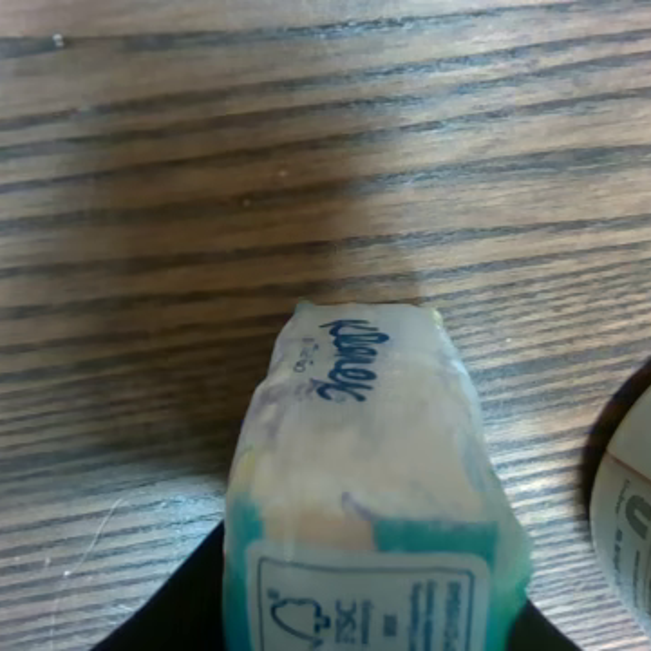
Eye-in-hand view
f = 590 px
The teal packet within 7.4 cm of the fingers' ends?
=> yes
